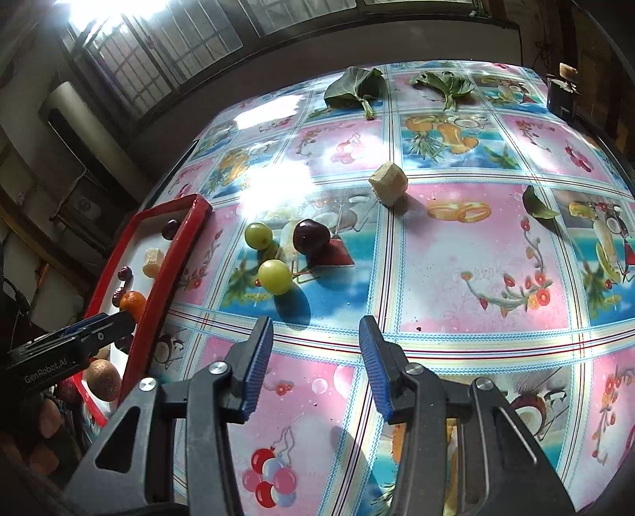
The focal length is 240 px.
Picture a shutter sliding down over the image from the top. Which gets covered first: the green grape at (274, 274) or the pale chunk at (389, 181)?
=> the pale chunk
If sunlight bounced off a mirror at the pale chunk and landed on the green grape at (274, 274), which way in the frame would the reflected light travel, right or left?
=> left
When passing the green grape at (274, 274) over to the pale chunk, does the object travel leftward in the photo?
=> no
